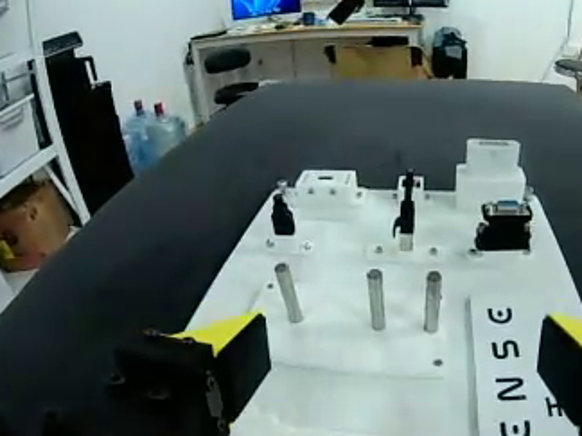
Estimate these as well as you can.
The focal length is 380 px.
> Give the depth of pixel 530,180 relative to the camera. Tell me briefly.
The camera is separated from pixel 530,180 by 32.5 centimeters.
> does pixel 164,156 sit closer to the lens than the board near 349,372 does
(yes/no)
no
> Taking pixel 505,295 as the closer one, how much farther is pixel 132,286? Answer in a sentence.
Along the optical axis, pixel 132,286 lies beyond pixel 505,295 by 8.8 centimeters.
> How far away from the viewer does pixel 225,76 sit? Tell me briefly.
The distance from the camera to pixel 225,76 is 287.2 centimeters.
